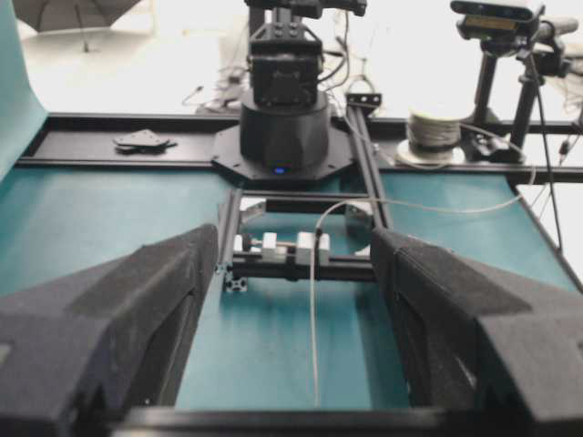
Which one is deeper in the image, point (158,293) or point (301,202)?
point (301,202)

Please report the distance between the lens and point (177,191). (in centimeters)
76.6 cm

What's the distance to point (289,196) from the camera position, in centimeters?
71.5 cm

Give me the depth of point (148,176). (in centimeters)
80.2 cm

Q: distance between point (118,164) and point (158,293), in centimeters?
73.3 cm

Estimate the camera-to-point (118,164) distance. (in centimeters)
82.2 cm

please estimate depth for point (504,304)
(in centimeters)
9.7 cm

